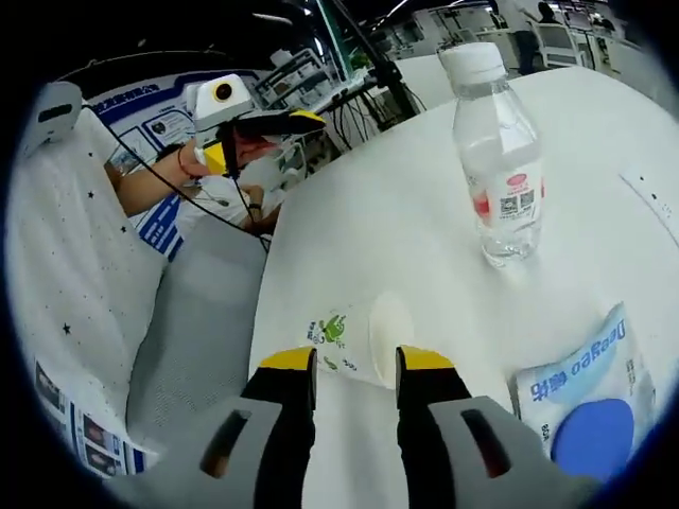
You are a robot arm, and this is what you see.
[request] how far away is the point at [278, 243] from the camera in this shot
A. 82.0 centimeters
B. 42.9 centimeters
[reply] B
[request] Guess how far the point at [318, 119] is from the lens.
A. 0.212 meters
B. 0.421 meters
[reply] A
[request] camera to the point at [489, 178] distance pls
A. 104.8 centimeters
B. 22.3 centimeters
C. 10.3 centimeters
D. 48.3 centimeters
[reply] C
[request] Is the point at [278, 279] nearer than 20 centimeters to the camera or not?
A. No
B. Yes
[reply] A
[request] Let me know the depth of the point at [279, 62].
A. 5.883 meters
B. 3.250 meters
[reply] B
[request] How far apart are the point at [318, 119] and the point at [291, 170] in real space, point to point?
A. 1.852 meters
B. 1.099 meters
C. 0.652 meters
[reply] B
